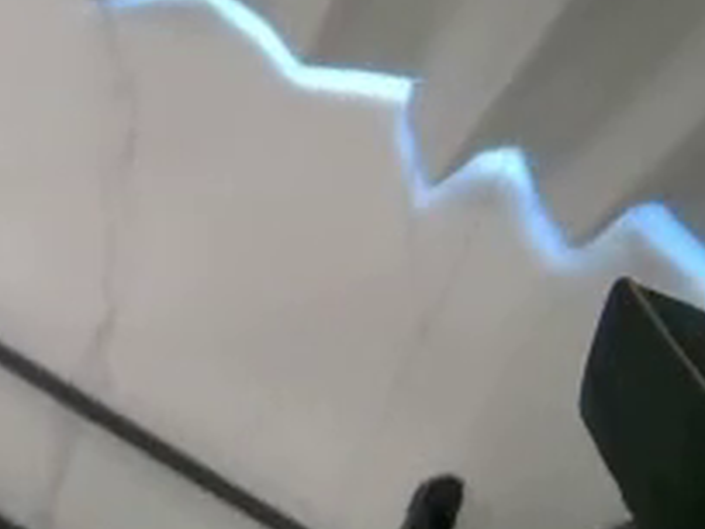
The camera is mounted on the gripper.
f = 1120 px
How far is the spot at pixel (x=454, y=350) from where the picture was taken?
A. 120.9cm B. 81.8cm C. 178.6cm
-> A.
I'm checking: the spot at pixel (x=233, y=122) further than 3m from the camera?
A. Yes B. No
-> B.
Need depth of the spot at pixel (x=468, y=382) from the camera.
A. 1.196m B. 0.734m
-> A.
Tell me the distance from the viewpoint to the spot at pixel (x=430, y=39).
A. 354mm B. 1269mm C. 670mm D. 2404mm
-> B.
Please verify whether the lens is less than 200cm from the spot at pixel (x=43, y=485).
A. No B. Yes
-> B.
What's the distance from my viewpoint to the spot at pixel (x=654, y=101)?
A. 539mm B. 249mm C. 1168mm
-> C.
